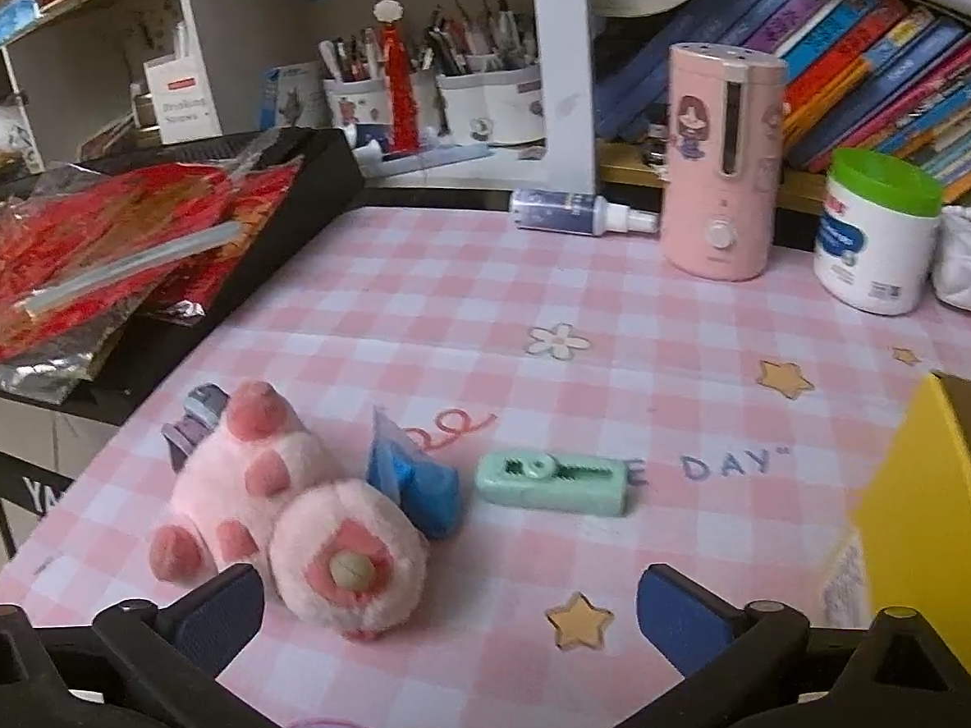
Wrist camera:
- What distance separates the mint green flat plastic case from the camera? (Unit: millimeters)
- 276 mm.
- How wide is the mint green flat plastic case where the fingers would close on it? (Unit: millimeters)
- 26 mm.
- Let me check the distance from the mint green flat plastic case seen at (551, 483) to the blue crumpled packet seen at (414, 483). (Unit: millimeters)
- 63 mm.
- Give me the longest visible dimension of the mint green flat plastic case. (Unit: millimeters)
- 73 mm.
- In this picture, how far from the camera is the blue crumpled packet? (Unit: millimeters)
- 258 mm.
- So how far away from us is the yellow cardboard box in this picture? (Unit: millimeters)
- 117 mm.
